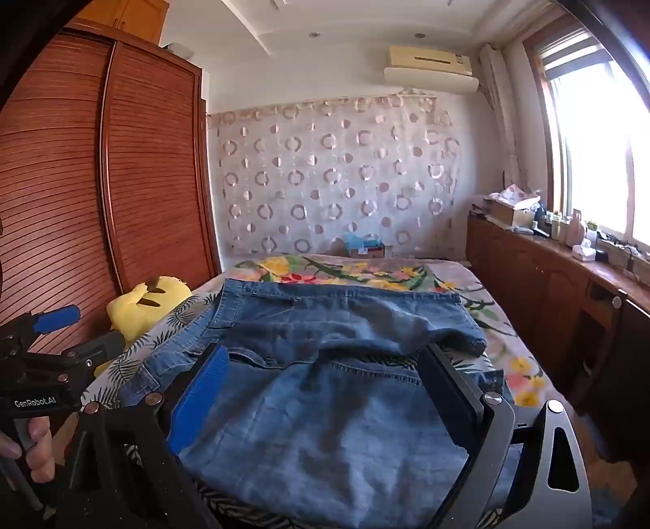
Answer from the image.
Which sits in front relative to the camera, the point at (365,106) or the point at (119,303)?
the point at (119,303)
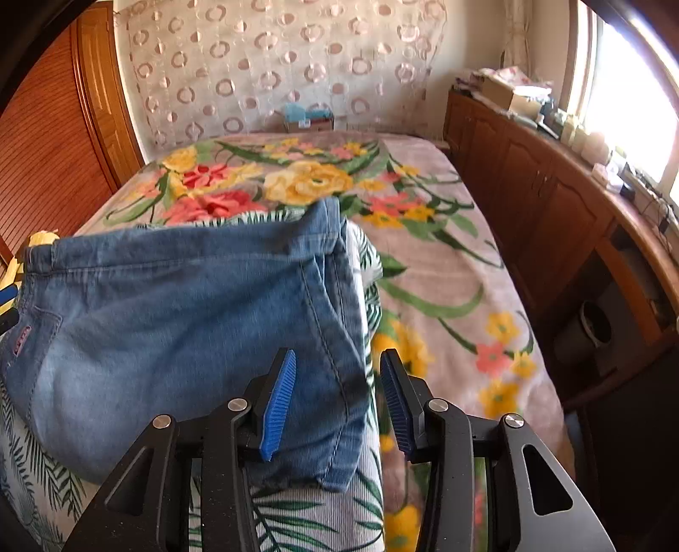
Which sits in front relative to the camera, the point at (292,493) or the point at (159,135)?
the point at (292,493)
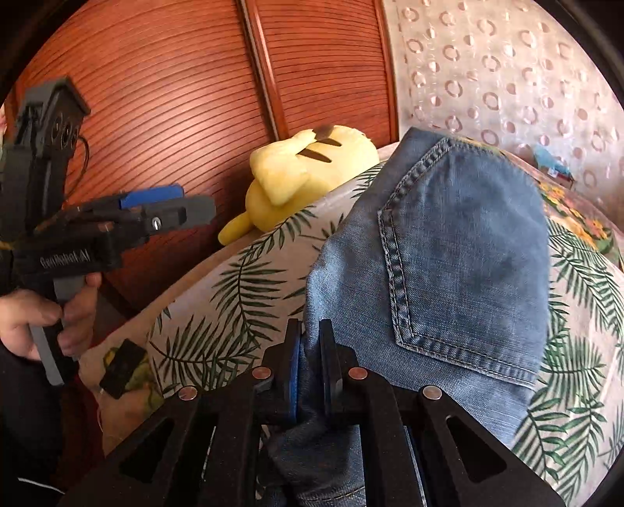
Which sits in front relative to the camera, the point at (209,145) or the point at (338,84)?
the point at (209,145)
